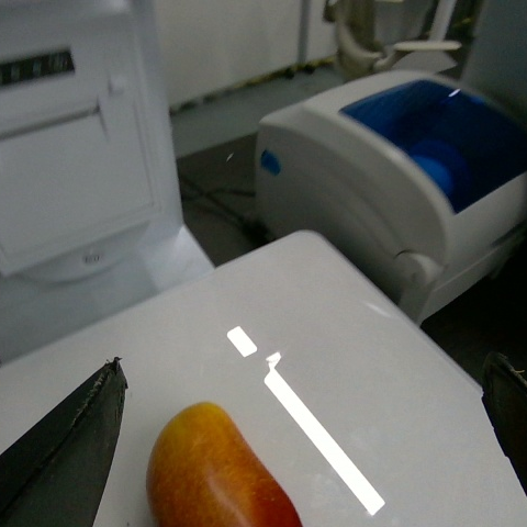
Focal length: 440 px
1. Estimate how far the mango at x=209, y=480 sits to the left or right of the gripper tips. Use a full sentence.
Centering the tool tip on the mango at x=209, y=480 calls for a sideways translation of 3.3 cm left.
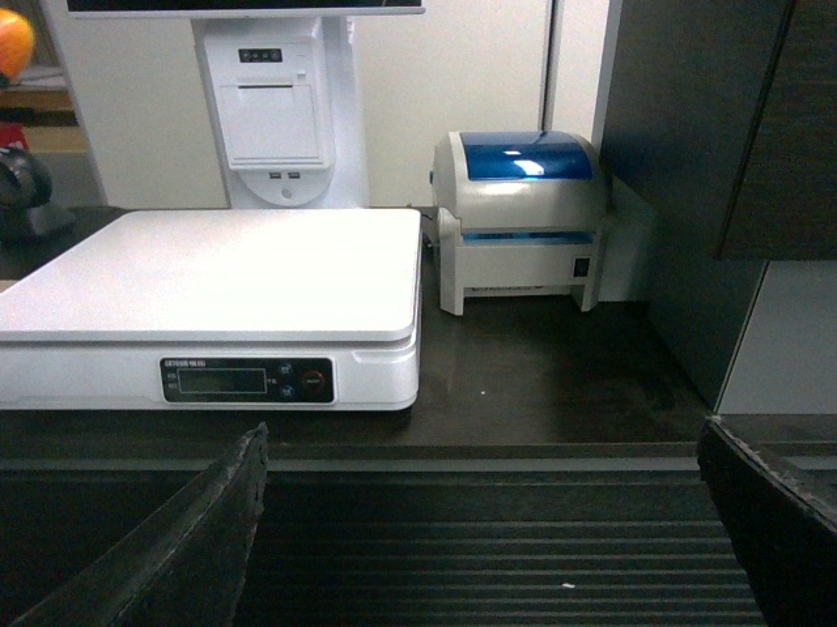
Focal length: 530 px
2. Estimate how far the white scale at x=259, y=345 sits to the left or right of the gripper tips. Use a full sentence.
Centering the tool tip on the white scale at x=259, y=345 calls for a sideways translation of 13.5 cm left.
